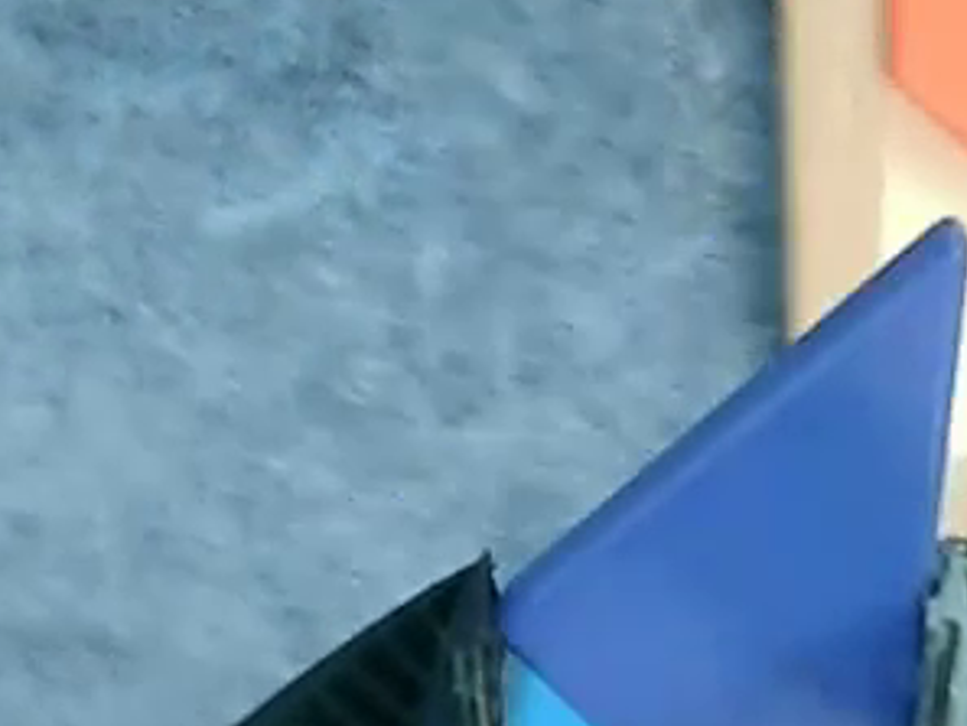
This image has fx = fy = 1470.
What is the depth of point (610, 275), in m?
0.17
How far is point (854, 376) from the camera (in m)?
0.11
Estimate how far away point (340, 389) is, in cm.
17.2
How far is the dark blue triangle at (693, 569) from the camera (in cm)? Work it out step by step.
Real size: about 3.0 cm
Endpoints: (551, 552), (923, 599)
Apparent size = sqrt((923 - 551)^2 + (599 - 552)^2) = 375 px
Depth = focal length * real size / apparent size = 1470 * 3.0 / 375 = 11.8 cm
